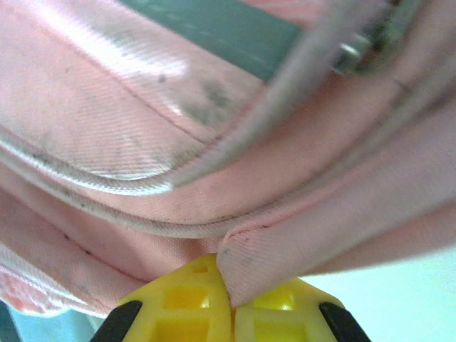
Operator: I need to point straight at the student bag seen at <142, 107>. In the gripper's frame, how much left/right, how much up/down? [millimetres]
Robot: The in-plane displacement from the gripper axis to the student bag seen at <142, 107> amounts to 28 mm left and 51 mm up.
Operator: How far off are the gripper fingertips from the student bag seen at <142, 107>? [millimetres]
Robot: The student bag seen at <142, 107> is 61 mm away.
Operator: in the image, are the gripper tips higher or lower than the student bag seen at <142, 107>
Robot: The gripper tips are lower in the image.
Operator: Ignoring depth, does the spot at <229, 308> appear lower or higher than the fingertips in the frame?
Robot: In the frame, the spot at <229, 308> appears lower than the fingertips.
